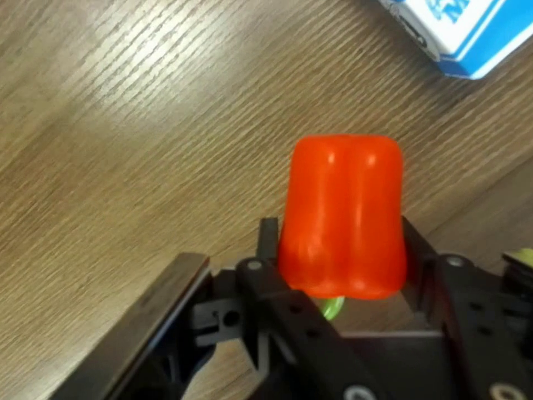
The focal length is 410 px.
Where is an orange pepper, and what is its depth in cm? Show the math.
Position in the image: (344, 216)
Endpoints: (342, 134), (342, 298)
Size in the image = 298 - 134 = 164 px
Physical size ≈ 5.9 cm
Distance from the camera = focal length * physical size / size in the image = 410 * 5.9 / 164 = 14.8 cm
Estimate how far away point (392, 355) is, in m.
0.090
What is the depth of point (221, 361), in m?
0.281
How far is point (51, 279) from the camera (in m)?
0.273
